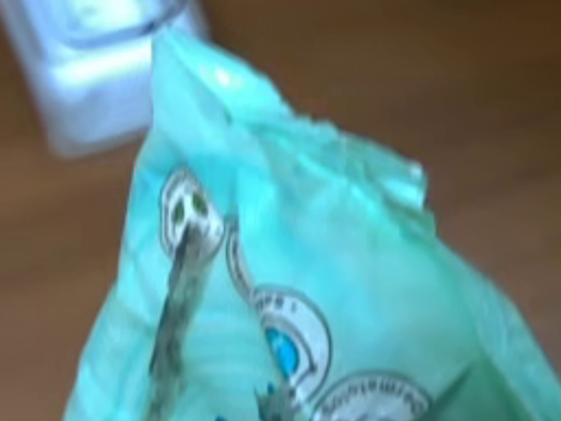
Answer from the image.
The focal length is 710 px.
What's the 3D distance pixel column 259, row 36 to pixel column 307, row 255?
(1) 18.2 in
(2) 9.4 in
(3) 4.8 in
1
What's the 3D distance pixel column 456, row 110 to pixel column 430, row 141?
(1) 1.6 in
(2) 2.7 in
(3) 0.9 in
1
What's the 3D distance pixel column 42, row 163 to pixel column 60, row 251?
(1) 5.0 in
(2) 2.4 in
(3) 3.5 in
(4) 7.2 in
2
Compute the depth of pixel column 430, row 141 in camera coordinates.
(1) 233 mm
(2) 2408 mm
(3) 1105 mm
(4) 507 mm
4
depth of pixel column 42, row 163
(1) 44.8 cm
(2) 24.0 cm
1
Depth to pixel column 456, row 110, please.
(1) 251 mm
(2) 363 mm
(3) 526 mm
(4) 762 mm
3
